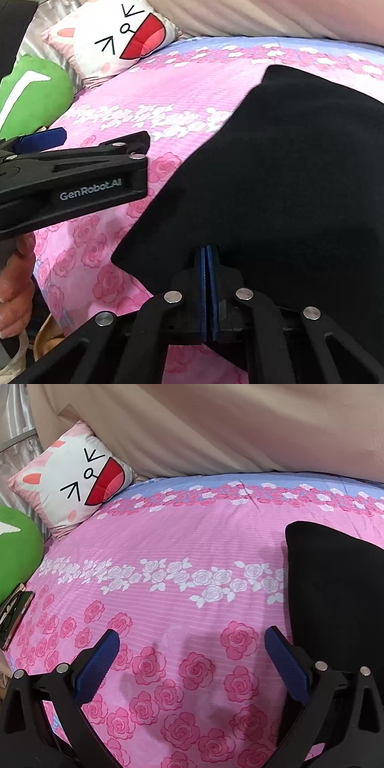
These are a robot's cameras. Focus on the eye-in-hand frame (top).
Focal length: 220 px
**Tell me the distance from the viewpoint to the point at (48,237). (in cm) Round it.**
approximately 20cm

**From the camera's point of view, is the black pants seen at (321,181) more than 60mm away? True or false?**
true

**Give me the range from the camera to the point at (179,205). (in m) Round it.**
approximately 0.16m

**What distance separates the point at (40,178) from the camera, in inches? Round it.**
approximately 3in

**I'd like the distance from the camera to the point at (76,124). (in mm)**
approximately 404mm

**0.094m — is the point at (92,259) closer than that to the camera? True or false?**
false

